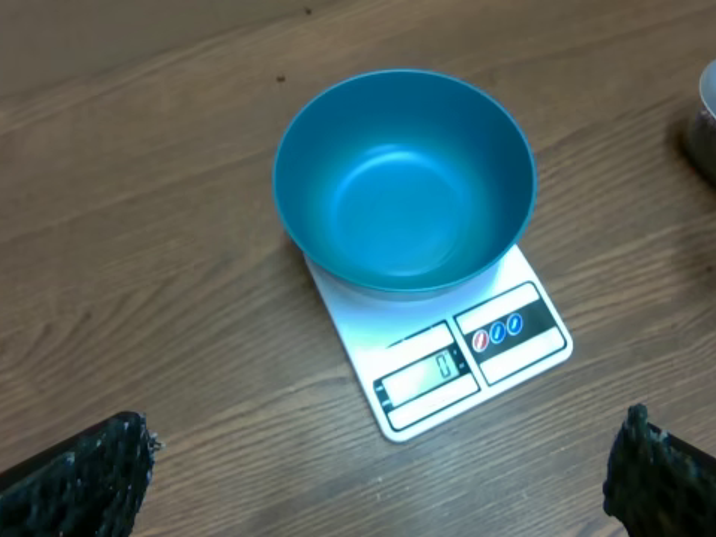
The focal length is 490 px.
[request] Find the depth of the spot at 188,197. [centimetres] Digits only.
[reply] 43.0
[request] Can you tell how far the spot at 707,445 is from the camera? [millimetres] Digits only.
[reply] 323
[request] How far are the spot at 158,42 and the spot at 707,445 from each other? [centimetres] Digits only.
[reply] 59.1
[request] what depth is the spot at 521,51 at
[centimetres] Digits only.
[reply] 48.0
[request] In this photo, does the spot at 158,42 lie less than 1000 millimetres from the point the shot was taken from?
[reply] Yep.
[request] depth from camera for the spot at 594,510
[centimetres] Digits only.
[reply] 31.1
